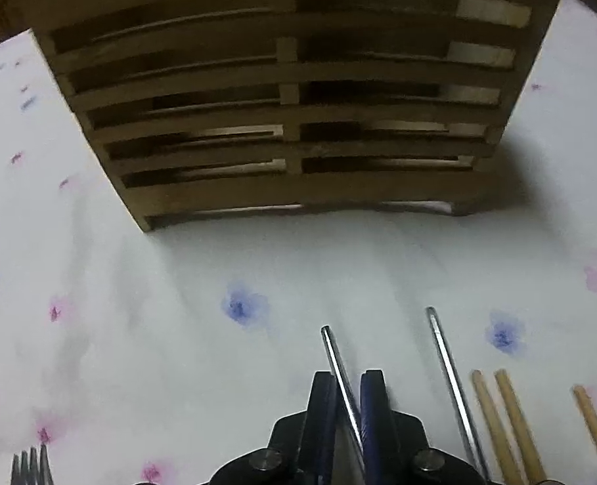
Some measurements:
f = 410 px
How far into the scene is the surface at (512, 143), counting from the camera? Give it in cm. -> Approx. 18.9 cm
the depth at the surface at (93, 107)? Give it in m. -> Approx. 0.115 m
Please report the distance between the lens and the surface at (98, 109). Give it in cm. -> Approx. 11.7 cm
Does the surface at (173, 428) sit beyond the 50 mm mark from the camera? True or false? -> True
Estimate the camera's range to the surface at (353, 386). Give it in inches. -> Approx. 5.0 in
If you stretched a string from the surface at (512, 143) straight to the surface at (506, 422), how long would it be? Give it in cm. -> Approx. 14.3 cm
